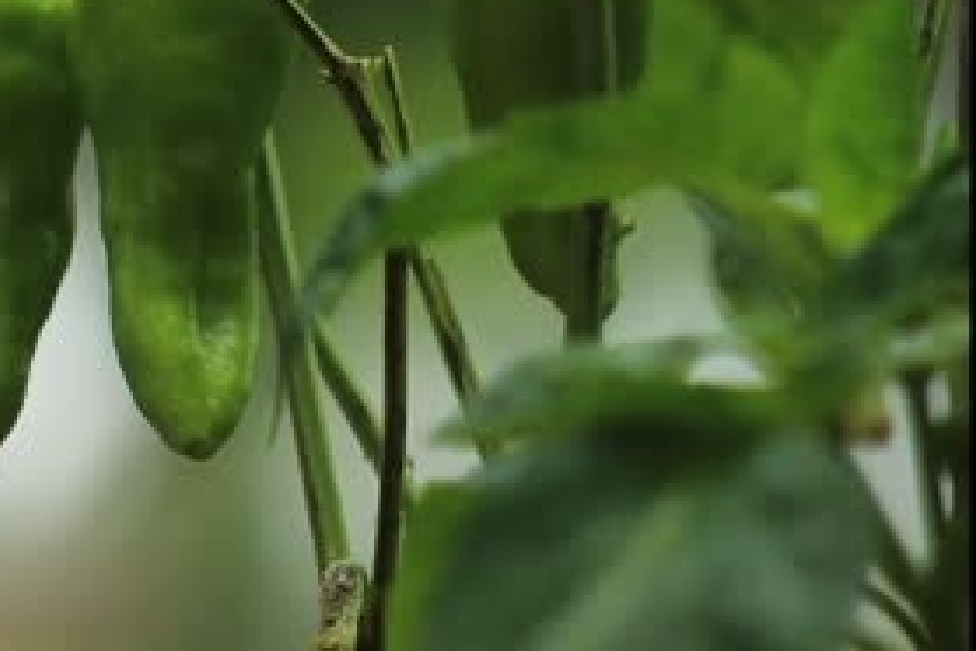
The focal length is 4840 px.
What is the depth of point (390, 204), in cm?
60.6
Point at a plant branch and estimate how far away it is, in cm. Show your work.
Location: (299, 369)
Endpoints: (267, 138), (327, 568)
Span in the image = sqrt((327 - 267)**2 + (568 - 138)**2) = 434 px
Physical span ~ 7.2 cm
Distance from the camera = focal length * physical span / span in the image = 4840 * 7.2 / 434 = 80.3 cm
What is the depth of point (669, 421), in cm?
60.0
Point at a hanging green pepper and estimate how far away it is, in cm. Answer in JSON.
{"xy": [183, 134], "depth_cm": 77.4}
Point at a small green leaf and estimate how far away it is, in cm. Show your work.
Location: (610, 393)
Endpoints: (442, 428), (771, 393)
Span in the image = sqrt((771 - 442)**2 + (428 - 393)**2) = 331 px
Physical span ~ 4.1 cm
Distance from the camera = focal length * physical span / span in the image = 4840 * 4.1 / 331 = 60.0 cm
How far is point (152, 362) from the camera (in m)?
0.781
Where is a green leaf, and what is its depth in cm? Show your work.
Location: (557, 173)
Endpoints: (323, 246), (792, 134)
Span in the image = sqrt((792 - 323)**2 + (246 - 134)**2) = 482 px
Physical span ~ 6.2 cm
Distance from the camera = focal length * physical span / span in the image = 4840 * 6.2 / 482 = 62.3 cm
